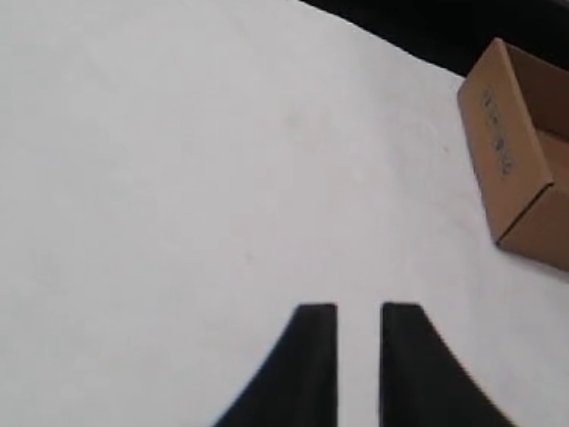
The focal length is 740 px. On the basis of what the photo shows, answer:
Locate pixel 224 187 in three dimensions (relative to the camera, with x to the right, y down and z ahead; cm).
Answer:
(-2.7, -1.2, 34.3)

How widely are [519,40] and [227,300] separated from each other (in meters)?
0.40

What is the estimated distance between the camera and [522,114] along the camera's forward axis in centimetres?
41.3

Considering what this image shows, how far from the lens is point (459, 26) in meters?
0.59

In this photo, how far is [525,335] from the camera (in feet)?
1.17

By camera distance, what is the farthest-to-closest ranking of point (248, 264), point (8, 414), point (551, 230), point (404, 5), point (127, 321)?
point (404, 5), point (551, 230), point (248, 264), point (127, 321), point (8, 414)

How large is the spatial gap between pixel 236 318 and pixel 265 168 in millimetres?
94

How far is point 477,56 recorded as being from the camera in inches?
23.21

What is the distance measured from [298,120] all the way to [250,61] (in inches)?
1.96

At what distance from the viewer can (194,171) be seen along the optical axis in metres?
0.34

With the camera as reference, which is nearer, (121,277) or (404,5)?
(121,277)

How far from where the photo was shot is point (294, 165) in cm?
37.5

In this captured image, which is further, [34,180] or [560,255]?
[560,255]

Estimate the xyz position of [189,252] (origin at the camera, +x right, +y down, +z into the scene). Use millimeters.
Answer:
(-38, 15, 308)

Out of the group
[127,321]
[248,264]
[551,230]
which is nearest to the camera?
[127,321]

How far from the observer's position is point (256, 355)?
28.6 centimetres

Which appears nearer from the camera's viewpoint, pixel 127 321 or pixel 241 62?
pixel 127 321

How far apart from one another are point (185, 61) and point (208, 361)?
18.3 centimetres

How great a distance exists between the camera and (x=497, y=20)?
0.58 metres

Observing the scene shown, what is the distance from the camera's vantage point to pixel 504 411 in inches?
12.45

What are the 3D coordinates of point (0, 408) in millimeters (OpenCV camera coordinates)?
(-83, 57, 236)

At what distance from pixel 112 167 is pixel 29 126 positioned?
0.122ft

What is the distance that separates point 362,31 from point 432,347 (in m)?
0.44
